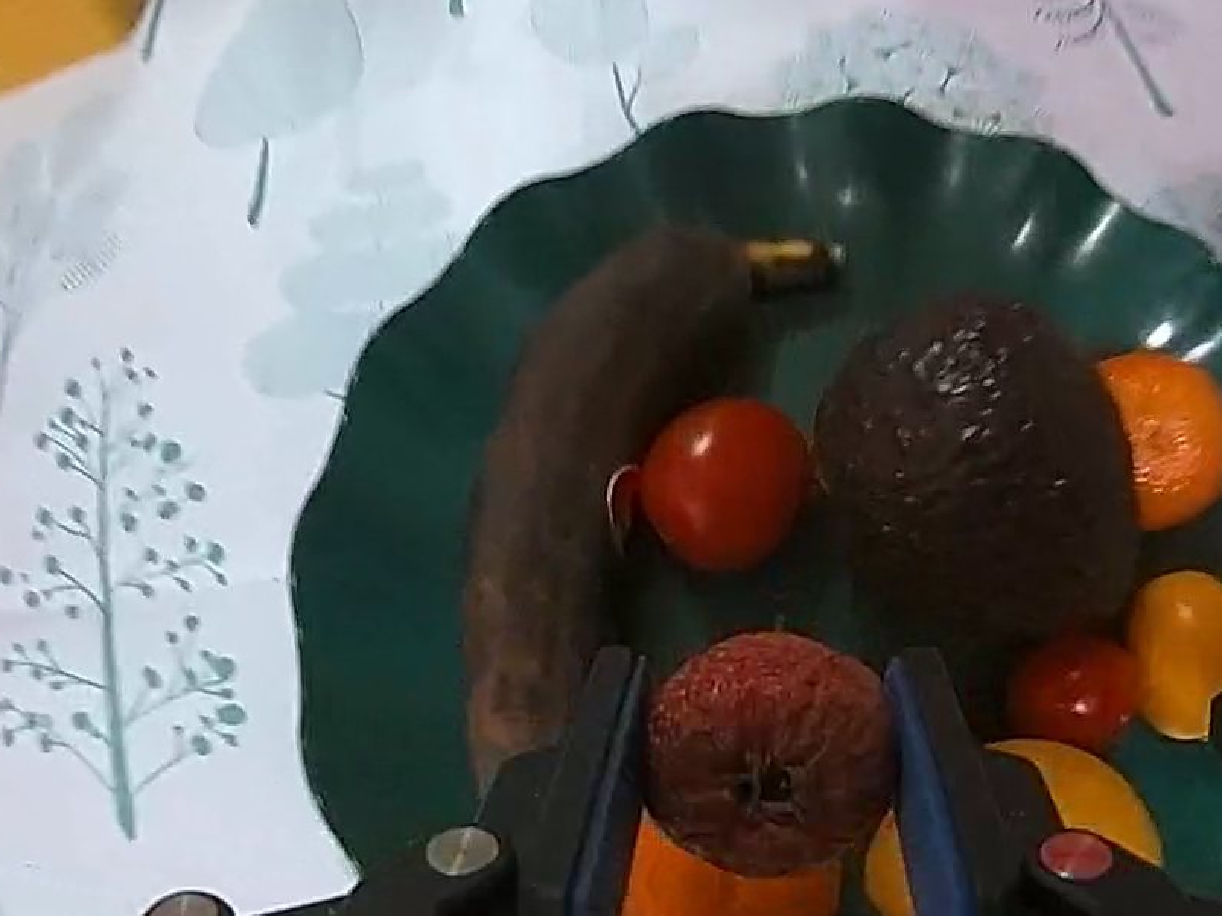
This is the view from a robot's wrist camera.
Compute the depth of the cherry tomato near (728, 464) in camera coordinates.
(a) 18 centimetres
(b) 10 centimetres
(a) 18 centimetres

what depth is the yellow tomato near (1193, 636) at
(a) 18 centimetres
(b) 11 centimetres
(a) 18 centimetres

At what distance from the camera does the smaller red tomato near (1075, 691) appear?
(a) 7 centimetres
(b) 18 centimetres
(c) 11 centimetres
(b) 18 centimetres

depth from camera for the dark red-brown pomegranate near (770, 732)
(a) 16 centimetres
(b) 10 centimetres
(c) 25 centimetres
(b) 10 centimetres

The cherry tomato near (728, 464) width? A rough figure will do.
3 centimetres

